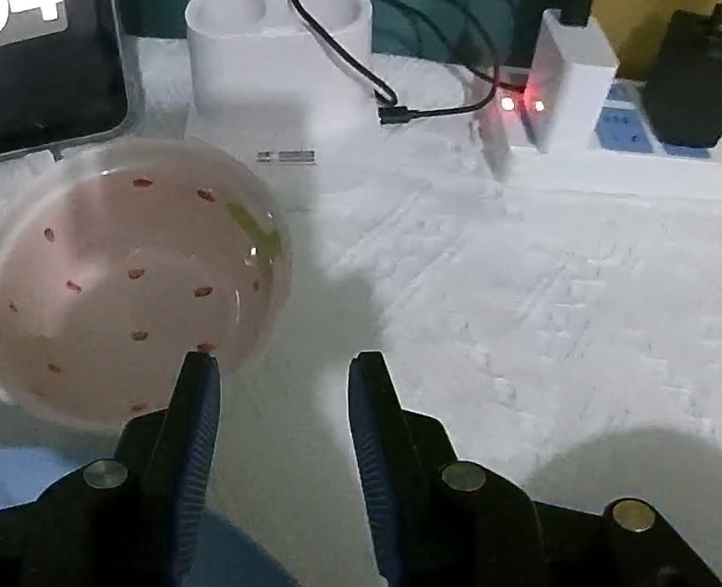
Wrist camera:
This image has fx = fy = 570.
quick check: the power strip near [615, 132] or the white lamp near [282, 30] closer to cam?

the white lamp

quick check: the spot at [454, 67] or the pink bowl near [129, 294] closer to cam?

the pink bowl near [129, 294]

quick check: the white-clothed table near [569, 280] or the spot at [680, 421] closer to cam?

the spot at [680, 421]

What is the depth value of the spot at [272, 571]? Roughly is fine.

15 centimetres

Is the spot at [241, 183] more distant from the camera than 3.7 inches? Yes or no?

yes

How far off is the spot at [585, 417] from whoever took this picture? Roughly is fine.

22 centimetres

